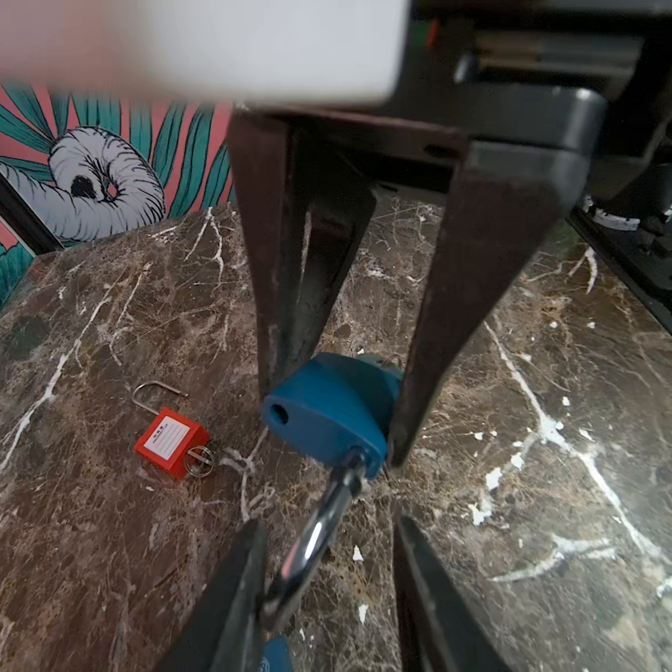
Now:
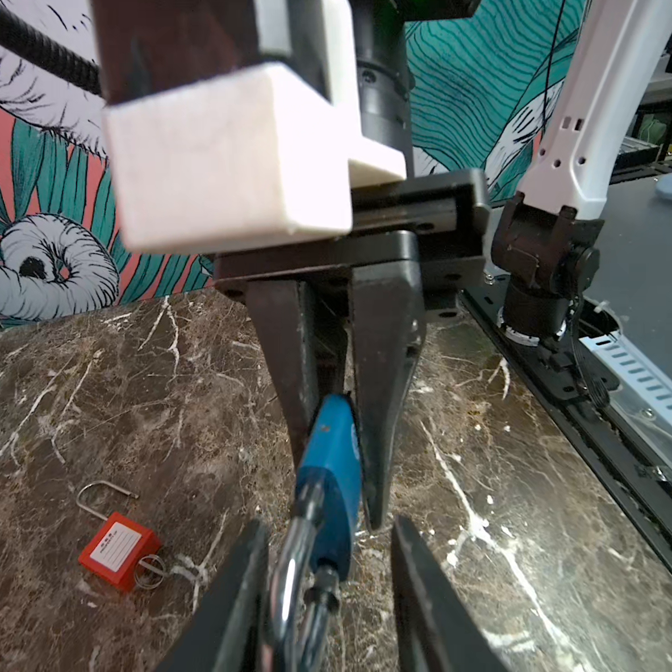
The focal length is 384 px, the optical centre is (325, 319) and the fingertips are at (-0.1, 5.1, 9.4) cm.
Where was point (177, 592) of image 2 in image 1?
[226, 481]
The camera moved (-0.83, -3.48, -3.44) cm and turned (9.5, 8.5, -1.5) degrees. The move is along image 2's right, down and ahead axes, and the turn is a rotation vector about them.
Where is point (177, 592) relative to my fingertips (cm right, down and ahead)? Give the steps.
Match in image 1: (226, 481)
Lens distortion: small
With the camera's turn undone = (226, 481) rotated by (-9.5, -8.5, 1.5) degrees = (144, 571)
Shift in x = 144 − 177 = -33 px
Pixels from centre = 144 − 325 = -181 px
Depth = (focal length × move right − pixels from centre × move ahead) / shift = (384 × (-0.83) − (-181) × (-3.44)) / (-33) = (-318.72 − 622.64) / (-33) = -941.36 / (-33) = 28.5 cm
Right of the camera ≈ -11.0 cm
Down from the camera ≈ 19.1 cm
From the fingertips = (right, down, depth) − fingertips = (-11.0, 19.1, 28.5) − (-0.1, 5.1, 9.4) = (-10.9, 14.0, 19.1) cm
If I closed now, would that point be between the fingertips? no
